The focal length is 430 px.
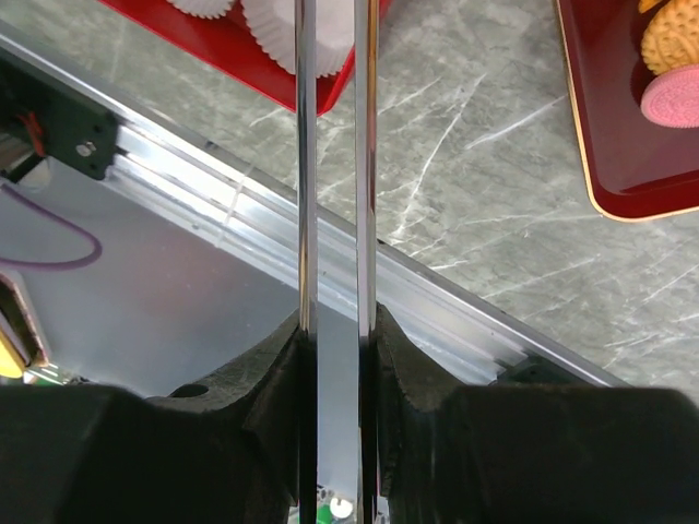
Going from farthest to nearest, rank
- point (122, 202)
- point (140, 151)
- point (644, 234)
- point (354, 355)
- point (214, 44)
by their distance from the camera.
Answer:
point (354, 355) > point (122, 202) > point (140, 151) > point (644, 234) > point (214, 44)

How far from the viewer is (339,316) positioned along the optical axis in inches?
16.69

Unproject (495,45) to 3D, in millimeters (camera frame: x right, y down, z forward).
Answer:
(78, -122, 243)

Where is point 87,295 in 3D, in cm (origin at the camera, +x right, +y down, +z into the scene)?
(-31.4, 4.1, 49.5)

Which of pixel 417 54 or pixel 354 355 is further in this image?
pixel 354 355

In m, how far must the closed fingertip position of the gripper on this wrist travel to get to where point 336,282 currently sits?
0.246

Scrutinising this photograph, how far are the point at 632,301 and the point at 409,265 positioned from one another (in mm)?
179

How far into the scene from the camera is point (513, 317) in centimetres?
37.6

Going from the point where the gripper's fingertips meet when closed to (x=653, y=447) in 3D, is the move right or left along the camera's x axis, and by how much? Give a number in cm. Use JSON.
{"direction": "right", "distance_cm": 2.7}

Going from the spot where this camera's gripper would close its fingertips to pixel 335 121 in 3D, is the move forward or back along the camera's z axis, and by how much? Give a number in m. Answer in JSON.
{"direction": "forward", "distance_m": 0.146}

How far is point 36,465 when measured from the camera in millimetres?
31

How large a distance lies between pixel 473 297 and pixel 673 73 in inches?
8.30

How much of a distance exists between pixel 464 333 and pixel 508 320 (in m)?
0.043

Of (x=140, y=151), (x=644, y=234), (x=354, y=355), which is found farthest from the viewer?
(x=354, y=355)

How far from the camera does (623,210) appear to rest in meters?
0.272

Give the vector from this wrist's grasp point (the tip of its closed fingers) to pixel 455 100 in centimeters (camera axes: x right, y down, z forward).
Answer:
(6.7, -11.8, 11.9)

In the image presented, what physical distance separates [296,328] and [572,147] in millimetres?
236

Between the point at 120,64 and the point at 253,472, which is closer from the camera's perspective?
the point at 253,472

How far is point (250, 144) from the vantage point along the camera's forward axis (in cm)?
32.1

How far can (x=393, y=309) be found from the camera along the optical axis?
0.400m

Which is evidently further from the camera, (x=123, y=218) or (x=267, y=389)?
(x=123, y=218)

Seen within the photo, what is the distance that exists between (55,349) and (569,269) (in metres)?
0.668

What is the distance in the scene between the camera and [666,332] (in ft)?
1.149

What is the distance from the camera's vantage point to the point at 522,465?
0.099ft

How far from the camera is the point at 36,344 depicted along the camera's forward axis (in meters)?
0.576

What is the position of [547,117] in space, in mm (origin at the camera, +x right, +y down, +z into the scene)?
(117, -88, 262)

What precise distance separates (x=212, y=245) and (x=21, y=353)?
0.383 meters
